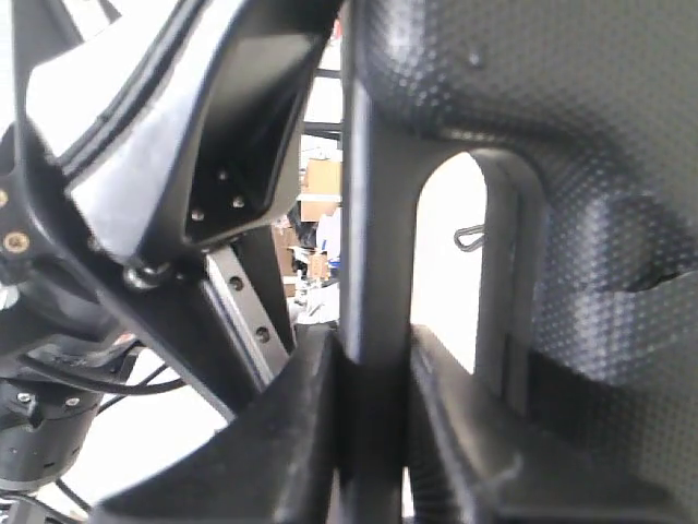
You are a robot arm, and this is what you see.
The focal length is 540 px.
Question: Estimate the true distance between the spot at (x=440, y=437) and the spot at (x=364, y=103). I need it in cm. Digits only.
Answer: 5.4

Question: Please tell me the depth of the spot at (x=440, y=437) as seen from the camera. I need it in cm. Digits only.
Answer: 7.7

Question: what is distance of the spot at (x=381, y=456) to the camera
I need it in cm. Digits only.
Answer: 10.3

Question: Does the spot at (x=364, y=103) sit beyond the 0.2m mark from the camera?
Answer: no

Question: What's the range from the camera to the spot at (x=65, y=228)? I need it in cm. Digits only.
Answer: 13.7

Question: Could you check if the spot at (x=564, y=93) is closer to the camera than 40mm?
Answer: no

